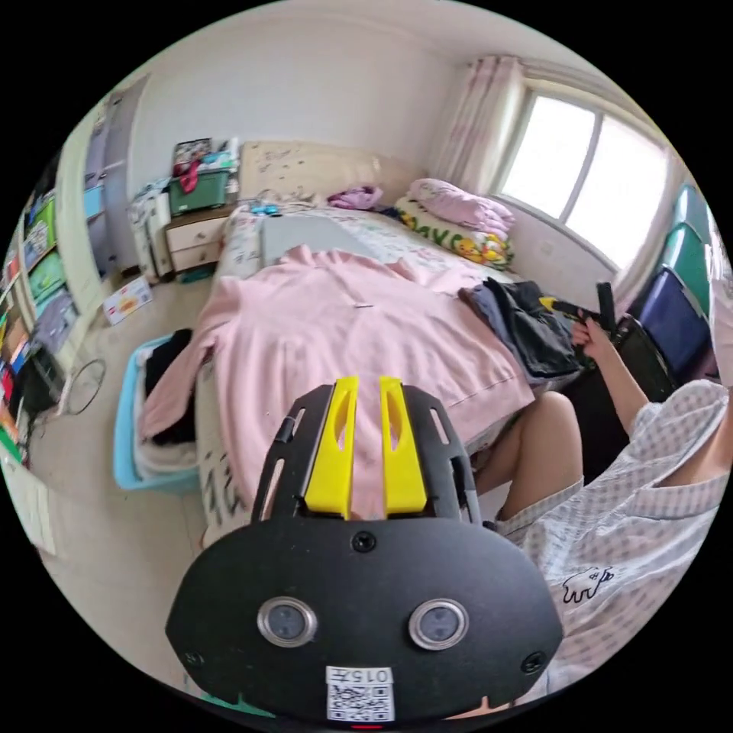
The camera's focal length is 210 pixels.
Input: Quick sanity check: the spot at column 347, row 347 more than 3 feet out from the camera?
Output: no
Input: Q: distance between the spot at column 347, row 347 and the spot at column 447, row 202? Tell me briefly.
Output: It's about 5.2 feet.
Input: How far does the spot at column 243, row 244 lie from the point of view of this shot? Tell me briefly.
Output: It's 2.7 feet away.
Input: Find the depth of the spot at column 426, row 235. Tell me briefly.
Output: 4.8 feet.
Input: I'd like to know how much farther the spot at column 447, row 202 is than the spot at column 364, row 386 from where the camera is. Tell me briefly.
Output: 2.9 feet more distance.
